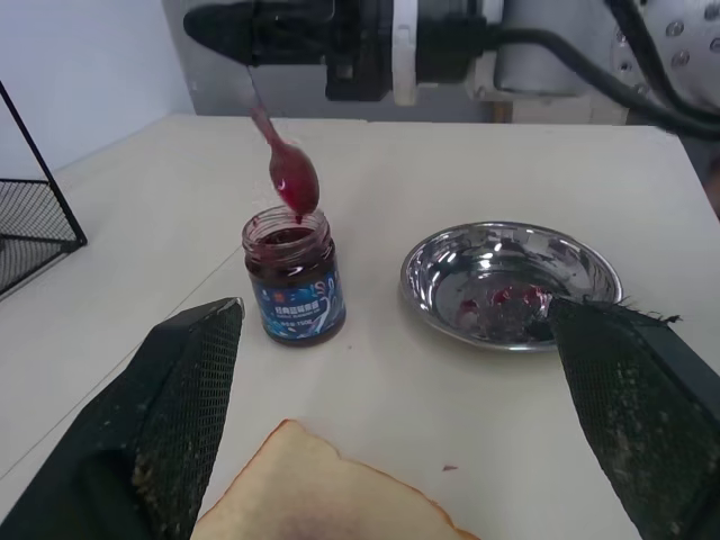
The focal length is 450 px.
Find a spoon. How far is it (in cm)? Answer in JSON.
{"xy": [282, 161], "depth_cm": 24.8}
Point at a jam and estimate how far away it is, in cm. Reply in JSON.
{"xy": [291, 276], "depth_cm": 26.2}
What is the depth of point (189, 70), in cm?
81.6
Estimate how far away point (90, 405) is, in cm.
6.2
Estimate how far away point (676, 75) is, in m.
0.174
